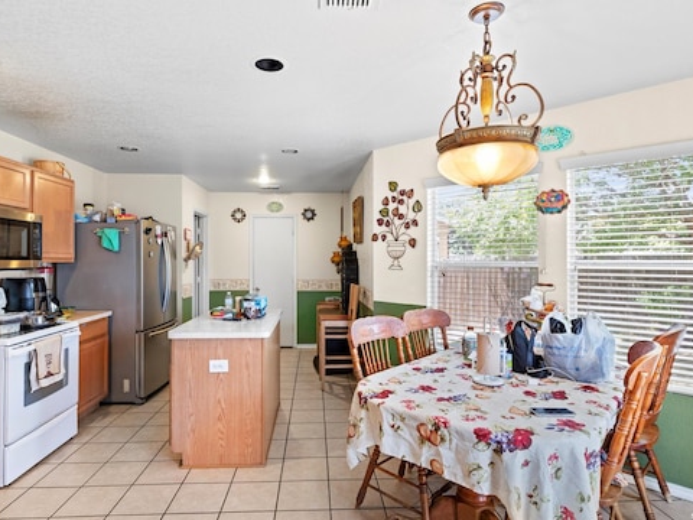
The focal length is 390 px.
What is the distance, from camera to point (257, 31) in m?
1.75

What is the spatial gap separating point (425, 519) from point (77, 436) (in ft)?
8.86

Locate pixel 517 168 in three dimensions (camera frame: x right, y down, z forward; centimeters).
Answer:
(68, -37, 161)

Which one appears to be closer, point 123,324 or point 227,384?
point 227,384

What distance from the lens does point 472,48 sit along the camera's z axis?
6.29 feet

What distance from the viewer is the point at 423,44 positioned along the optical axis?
189 centimetres

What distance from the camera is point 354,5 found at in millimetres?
1569

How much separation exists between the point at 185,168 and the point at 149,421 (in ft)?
8.38

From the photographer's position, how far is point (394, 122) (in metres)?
2.97

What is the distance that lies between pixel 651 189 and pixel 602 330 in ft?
3.44

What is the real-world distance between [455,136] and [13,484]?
3.13 metres

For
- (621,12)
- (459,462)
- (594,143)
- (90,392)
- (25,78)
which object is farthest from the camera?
(90,392)

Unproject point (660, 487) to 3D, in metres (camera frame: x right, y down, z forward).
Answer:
(1.73, 1.26, 2.25)

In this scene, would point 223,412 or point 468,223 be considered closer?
point 223,412

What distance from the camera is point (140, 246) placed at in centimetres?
355

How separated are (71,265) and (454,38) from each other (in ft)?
11.8

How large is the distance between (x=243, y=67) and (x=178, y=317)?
3134mm

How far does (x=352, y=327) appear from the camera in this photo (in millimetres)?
2133

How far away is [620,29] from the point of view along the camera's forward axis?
181 centimetres

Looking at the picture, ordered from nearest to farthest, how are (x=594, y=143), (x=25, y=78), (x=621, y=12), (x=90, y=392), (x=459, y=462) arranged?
(x=459, y=462), (x=621, y=12), (x=25, y=78), (x=594, y=143), (x=90, y=392)

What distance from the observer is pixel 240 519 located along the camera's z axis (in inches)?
79.6

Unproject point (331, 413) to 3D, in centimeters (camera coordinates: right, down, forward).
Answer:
(-14, 134, 343)

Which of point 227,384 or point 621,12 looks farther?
point 227,384
